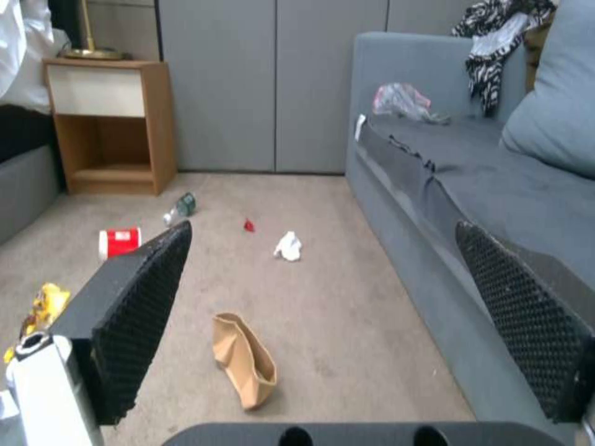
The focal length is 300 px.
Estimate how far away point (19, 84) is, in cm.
101.2
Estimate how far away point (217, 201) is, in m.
1.309
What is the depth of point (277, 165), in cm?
161.7
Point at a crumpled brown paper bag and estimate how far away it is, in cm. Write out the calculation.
Pixel: (243, 360)
Edge pixels: (221, 370), (264, 345)
Apparent span = sqrt((264 - 221)^2 + (370 - 345)^2) = 50 px
Actual span ≈ 10.3 cm
Distance = focal length * actual span / apparent span = 300 * 10.3 / 50 = 61.8 cm
